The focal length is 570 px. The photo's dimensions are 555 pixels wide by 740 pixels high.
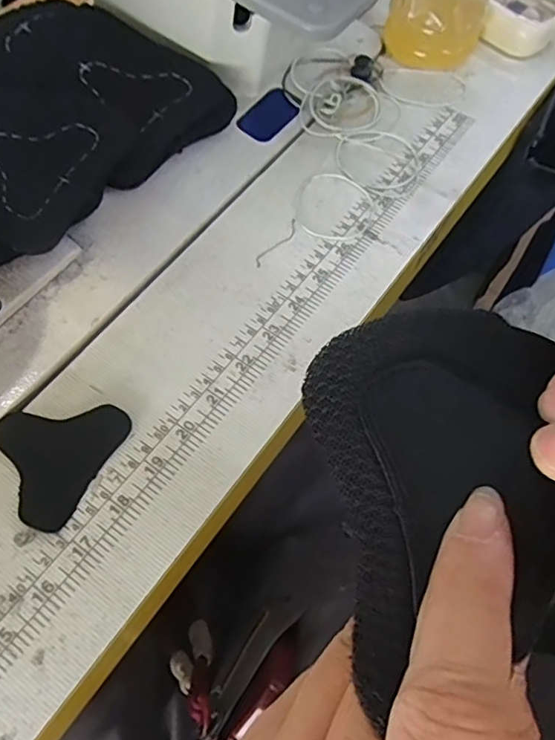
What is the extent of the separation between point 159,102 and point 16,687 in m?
0.33

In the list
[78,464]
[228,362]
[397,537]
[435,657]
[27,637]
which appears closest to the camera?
[435,657]

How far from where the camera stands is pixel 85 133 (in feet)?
1.09

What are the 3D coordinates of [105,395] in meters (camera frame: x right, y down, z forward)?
(-0.094, 0.014, 0.307)

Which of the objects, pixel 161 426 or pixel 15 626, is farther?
pixel 161 426

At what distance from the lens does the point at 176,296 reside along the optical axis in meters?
0.34

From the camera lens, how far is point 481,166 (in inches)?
16.49

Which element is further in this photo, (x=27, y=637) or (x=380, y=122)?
(x=380, y=122)

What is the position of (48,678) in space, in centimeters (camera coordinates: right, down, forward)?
(-9.9, 13.4, 24.0)

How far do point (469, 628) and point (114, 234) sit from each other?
311mm

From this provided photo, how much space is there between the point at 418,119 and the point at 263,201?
0.461 ft

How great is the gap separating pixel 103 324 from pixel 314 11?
0.21m

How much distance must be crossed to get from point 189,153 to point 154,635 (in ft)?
1.11

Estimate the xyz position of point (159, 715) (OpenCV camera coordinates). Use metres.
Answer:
(-0.079, 0.230, 0.371)

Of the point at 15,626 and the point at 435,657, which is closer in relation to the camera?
the point at 435,657

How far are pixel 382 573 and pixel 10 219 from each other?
277 millimetres

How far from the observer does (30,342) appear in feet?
1.03

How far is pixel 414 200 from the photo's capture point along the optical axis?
391 millimetres

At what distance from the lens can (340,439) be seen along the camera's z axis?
14.9 centimetres

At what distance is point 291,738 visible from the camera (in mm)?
117

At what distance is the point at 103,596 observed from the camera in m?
0.26

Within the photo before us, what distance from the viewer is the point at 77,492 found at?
27.9 cm

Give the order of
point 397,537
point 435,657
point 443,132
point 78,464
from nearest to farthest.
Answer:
point 435,657 < point 397,537 < point 78,464 < point 443,132
